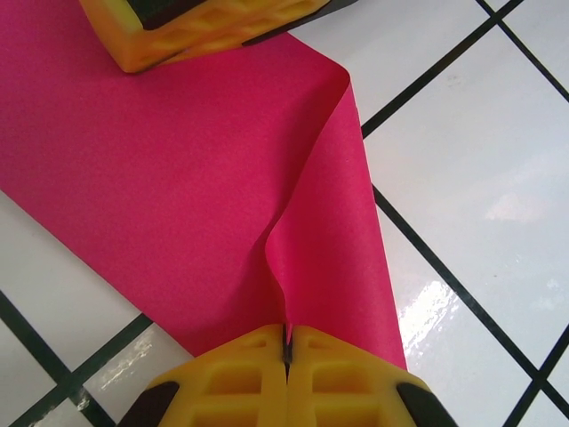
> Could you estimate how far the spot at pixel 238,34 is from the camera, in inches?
It's about 4.0 inches away.
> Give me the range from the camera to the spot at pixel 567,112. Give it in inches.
About 5.7 inches.
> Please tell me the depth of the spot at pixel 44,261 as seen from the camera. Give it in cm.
Roughly 9.2 centimeters.
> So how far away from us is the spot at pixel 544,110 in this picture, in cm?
Looks like 14.2 centimeters.
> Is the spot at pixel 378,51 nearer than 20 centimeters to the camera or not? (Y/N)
Y
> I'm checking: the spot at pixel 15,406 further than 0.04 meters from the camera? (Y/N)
Y
